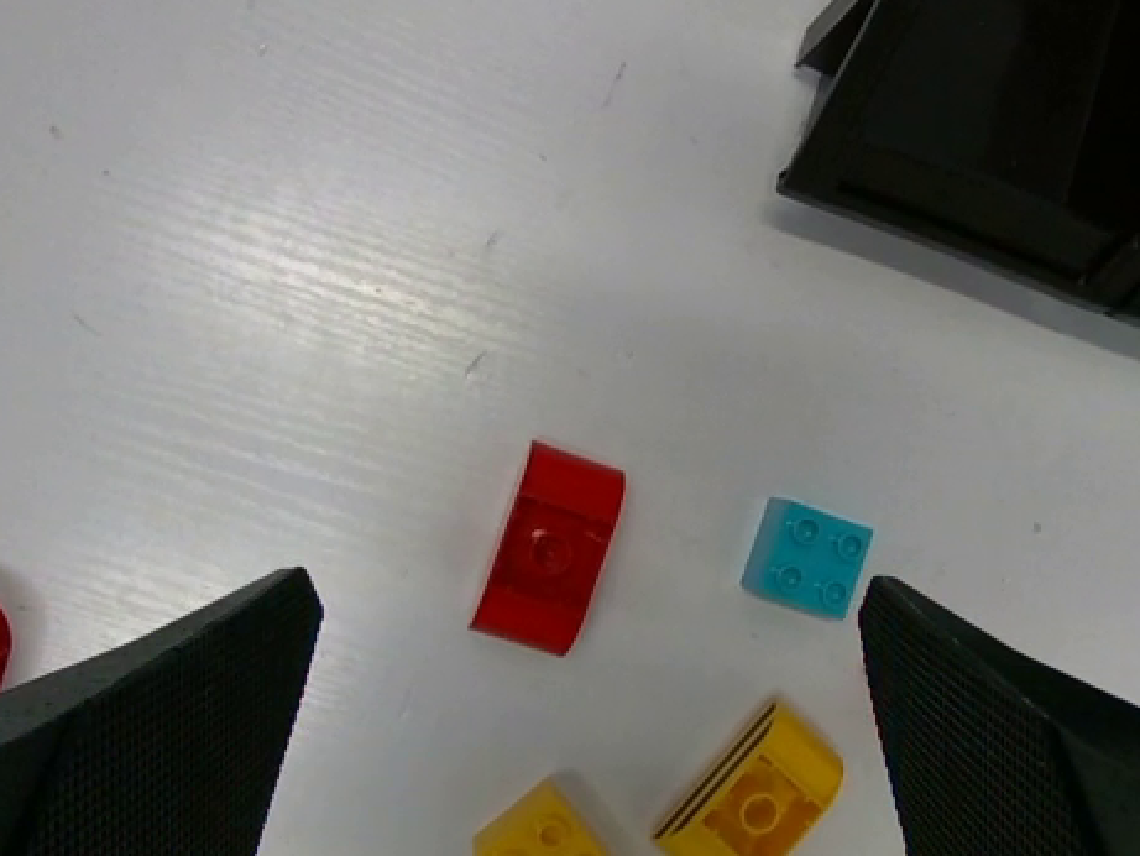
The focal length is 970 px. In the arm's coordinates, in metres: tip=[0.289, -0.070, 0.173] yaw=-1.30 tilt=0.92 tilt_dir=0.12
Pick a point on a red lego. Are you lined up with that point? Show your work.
Red lego: at (545, 570)
Going straight down, the gripper lands at: (516, 544)
Gap right in the image ≈ 0.009 m
Gap up in the image ≈ -0.008 m
Image right, in the arm's axes = (cos(yaw), sin(yaw)) = (cos(-1.30), sin(-1.30)) = (0.267, -0.964)
Image up, in the arm's axes = (-sin(yaw), cos(yaw)) = (0.964, 0.267)
Move = gap right * image right + gap up * image up = 0.009 * (0.267, -0.964) + (-0.008) * (0.964, 0.267) = (-0.005, -0.011) m
Target = tip + move = (0.289, -0.070) + (-0.005, -0.011) = (0.284, -0.081) m
Length of the move = sqrt((-0.005)^2 + (-0.011)^2) = 0.012 m
Lined up (within 0.02 m)? 0.012 < 0.02, so yes
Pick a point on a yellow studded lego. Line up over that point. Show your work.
Yellow studded lego: at (540, 854)
Going straight down, the gripper lands at: (516, 544)
Gap right in the image ≈ 0.009 m
Gap up in the image ≈ -0.096 m
Image right, in the arm's axes = (cos(yaw), sin(yaw)) = (cos(-1.30), sin(-1.30)) = (0.267, -0.964)
Image up, in the arm's axes = (-sin(yaw), cos(yaw)) = (0.964, 0.267)
Move = gap right * image right + gap up * image up = 0.009 * (0.267, -0.964) + (-0.096) * (0.964, 0.267) = (-0.090, -0.034) m
Target = tip + move = (0.289, -0.070) + (-0.090, -0.034) = (0.199, -0.104) m
Length of the move = sqrt((-0.090)^2 + (-0.034)^2) = 0.096 m
Lined up before moving (within 0.02 m)? 0.096 >= 0.02, so no
